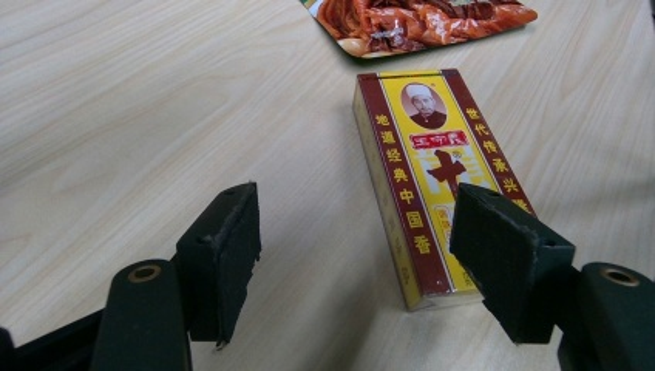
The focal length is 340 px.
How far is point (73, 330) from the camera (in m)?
0.060
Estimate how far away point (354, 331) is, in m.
0.134
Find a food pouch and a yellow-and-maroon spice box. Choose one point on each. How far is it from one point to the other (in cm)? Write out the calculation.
Food pouch: at (376, 27), depth ~ 22.8 cm
Yellow-and-maroon spice box: at (428, 141), depth ~ 15.7 cm
Offset in the image plane ~ 8.9 cm
Depth offset = 22.8 - 15.7 = 7.1 cm
Straight-line distance = sqrt(offset in the image plane**2 + depth offset**2) = sqrt(8.9**2 + 7.1**2) = 11.4 cm
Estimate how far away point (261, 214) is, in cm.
15.9
